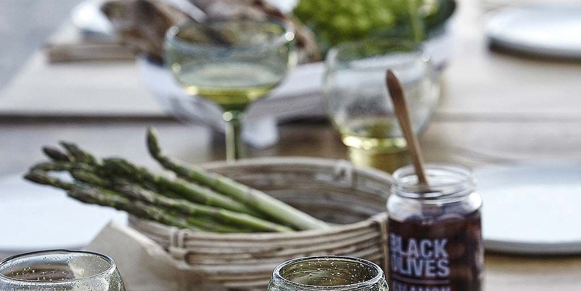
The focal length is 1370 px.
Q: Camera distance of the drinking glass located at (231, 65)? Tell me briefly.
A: 44.8 inches.
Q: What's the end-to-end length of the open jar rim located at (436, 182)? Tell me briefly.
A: around 2.1 inches
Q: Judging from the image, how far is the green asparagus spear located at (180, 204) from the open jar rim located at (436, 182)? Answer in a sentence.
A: My estimate is 6.7 inches.
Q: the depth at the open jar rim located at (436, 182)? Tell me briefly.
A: Approximately 35.5 inches.
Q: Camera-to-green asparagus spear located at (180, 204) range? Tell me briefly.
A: 36.1 inches.
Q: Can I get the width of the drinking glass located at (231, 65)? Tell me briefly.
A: roughly 4.2 inches
